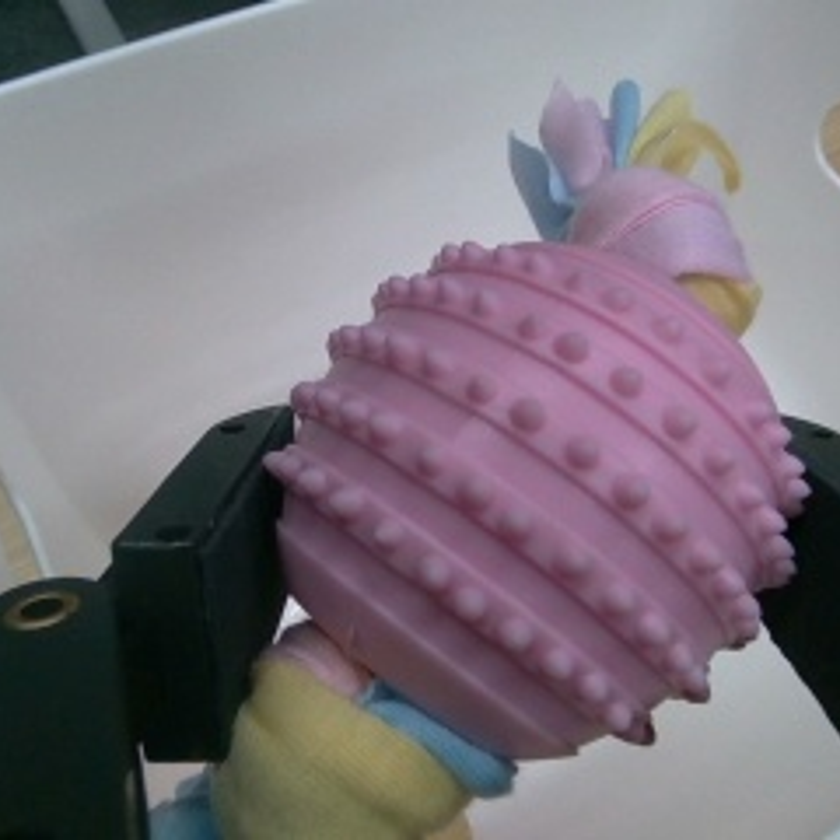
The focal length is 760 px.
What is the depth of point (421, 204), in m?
0.24
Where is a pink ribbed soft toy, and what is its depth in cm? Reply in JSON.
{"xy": [537, 470], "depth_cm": 6.9}
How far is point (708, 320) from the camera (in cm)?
7.8
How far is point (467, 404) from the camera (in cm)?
7.0
